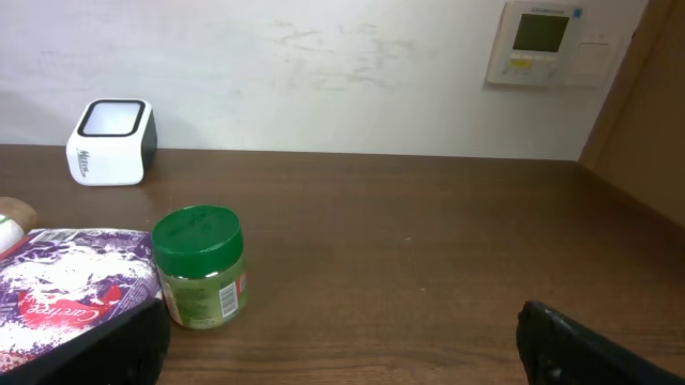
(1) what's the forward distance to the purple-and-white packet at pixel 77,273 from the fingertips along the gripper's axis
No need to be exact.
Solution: 5 in or so.
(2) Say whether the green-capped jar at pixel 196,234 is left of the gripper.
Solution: yes
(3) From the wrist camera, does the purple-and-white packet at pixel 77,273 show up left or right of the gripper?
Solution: Easy: left.
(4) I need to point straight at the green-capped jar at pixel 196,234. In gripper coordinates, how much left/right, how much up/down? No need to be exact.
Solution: To line the gripper up with the green-capped jar at pixel 196,234 in its own frame, it should move 4 in to the left and 3 in down.
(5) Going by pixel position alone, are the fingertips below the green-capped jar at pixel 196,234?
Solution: Yes.
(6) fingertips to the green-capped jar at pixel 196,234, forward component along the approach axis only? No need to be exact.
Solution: 6 in more.
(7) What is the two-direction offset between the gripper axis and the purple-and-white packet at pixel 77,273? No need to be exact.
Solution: Move 7 in to the left and 3 in down.
